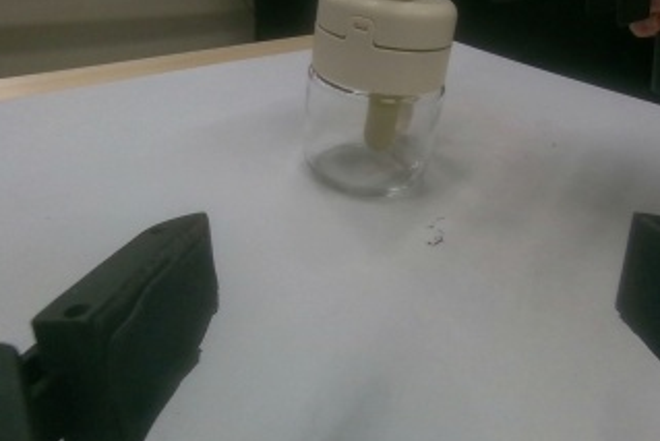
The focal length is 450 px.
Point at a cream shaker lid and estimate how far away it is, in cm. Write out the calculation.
Location: (383, 21)
Opposite edges: (316, 19), (450, 45)
Size in the image = √((450 − 316)² + (45 − 19)²) = 136 px
Real size ≈ 7.4 cm
Depth = focal length × real size ÷ size in the image = 450 × 7.4 ÷ 136 = 24.5 cm
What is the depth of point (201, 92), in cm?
38.1
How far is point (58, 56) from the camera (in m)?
1.30
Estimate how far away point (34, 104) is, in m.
0.32
